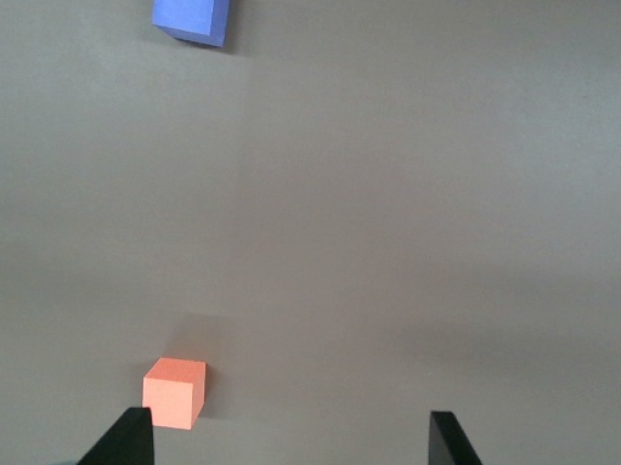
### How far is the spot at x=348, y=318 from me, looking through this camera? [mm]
597

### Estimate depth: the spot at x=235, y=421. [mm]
630

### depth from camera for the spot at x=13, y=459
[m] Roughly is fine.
0.65

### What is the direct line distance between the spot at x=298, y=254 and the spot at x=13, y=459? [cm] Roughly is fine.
50

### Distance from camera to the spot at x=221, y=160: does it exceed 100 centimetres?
no

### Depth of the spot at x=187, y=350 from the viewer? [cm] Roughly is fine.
61

